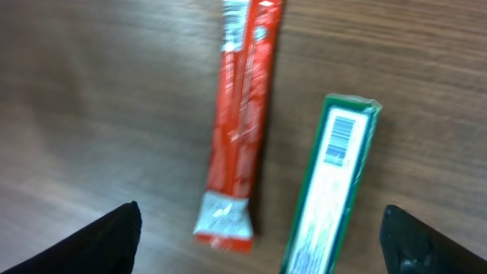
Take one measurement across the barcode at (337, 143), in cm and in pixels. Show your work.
Physical size ≈ 2.2 cm
Endpoints: (332, 163), (345, 118)
Apparent size = √((345 − 332)² + (163 − 118)²) = 47 px
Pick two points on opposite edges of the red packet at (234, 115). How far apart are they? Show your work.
Physical size ≈ 2.8 cm
Endpoints: (216, 113), (264, 119)
Apparent size = √((264 − 216)² + (119 − 113)²) = 48 px
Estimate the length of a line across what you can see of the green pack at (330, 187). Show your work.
Physical size ≈ 2.4 cm
Endpoints: (304, 181), (355, 194)
Apparent size = √((355 − 304)² + (194 − 181)²) = 53 px
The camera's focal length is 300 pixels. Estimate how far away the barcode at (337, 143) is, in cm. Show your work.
Depth = focal length × physical size / apparent size = 300 × 2.2 / 47 = 14.0 cm
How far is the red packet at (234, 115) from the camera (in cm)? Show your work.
Depth = focal length × physical size / apparent size = 300 × 2.8 / 48 = 17.5 cm
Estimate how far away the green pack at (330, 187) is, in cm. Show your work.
Depth = focal length × physical size / apparent size = 300 × 2.4 / 53 = 13.6 cm
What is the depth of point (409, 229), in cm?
7.7
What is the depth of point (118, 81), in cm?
19.4
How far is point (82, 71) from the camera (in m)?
0.199
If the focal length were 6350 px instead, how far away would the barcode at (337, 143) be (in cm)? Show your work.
Depth = focal length × physical size / apparent size = 6350 × 2.2 / 47 = 297.2 cm
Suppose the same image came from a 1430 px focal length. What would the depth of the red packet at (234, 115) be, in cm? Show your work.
Depth = focal length × physical size / apparent size = 1430 × 2.8 / 48 = 83.4 cm
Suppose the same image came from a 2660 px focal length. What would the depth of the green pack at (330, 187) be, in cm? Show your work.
Depth = focal length × physical size / apparent size = 2660 × 2.4 / 53 = 120.5 cm
